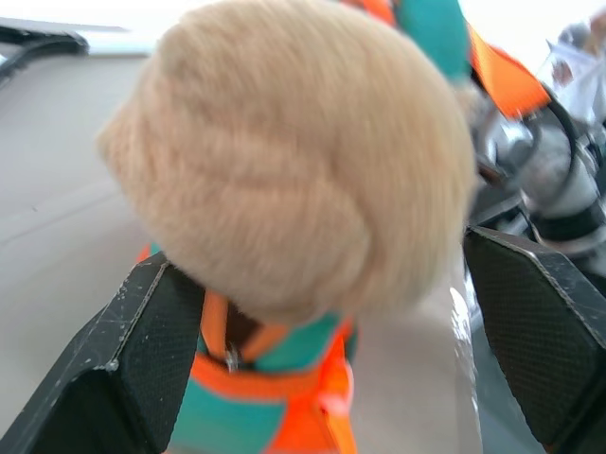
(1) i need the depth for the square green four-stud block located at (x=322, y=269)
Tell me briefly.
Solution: I can't answer that: there isn't a square green four-stud block in the photo.
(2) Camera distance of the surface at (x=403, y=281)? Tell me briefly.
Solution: Estimated at 0.075 m.
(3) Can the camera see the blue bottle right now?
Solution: No
